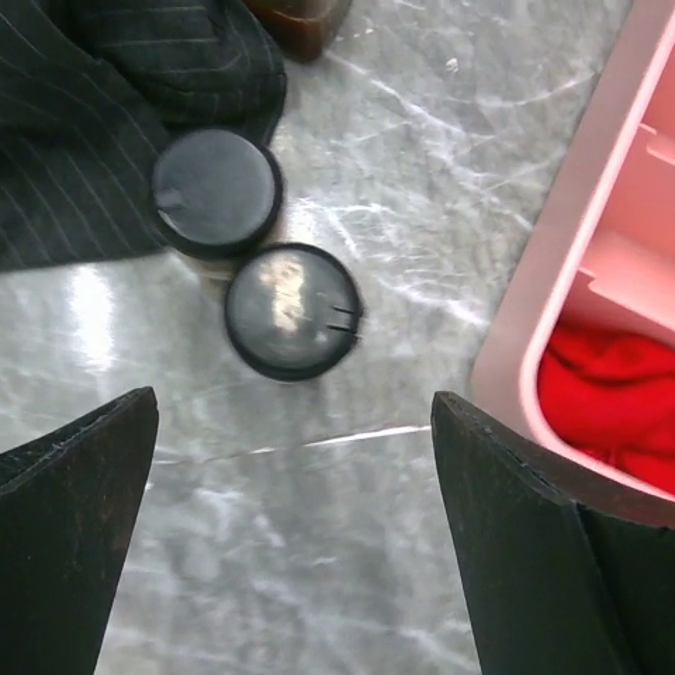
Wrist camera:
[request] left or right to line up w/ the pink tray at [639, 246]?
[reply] Right
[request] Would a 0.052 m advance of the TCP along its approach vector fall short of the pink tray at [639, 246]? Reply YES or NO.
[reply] YES
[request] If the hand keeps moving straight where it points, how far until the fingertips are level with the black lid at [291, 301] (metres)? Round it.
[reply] ~0.03 m
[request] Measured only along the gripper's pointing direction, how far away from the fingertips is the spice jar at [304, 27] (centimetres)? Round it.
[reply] ~19 cm
